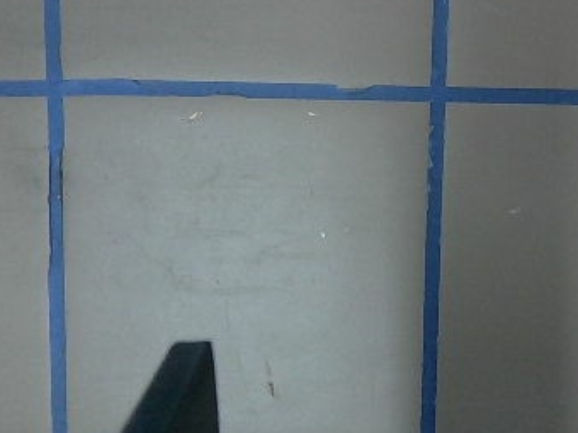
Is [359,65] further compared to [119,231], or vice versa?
[119,231]

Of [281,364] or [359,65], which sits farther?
[281,364]

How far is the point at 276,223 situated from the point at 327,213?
33mm

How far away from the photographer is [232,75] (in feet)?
1.650

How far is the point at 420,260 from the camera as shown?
1.664 feet

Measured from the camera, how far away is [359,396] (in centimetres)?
52.6

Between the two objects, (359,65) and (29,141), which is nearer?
(359,65)

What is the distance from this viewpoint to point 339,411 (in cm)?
52.9

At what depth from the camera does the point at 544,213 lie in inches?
19.41

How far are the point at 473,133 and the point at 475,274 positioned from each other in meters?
0.091

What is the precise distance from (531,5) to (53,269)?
0.346m

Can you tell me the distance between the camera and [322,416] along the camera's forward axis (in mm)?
531

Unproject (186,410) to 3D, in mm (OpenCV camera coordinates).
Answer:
(-16, 30, 129)

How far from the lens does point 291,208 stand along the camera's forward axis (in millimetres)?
512

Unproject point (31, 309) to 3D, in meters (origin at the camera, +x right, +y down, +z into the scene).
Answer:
(-0.163, 0.059, 0.542)

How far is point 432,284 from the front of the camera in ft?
1.669

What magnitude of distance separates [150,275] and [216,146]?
0.308 feet

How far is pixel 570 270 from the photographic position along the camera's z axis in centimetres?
49.7

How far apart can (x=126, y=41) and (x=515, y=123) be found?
0.817 ft

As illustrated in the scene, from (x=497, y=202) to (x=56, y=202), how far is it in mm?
280

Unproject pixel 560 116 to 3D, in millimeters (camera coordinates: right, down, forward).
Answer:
(170, -63, 482)
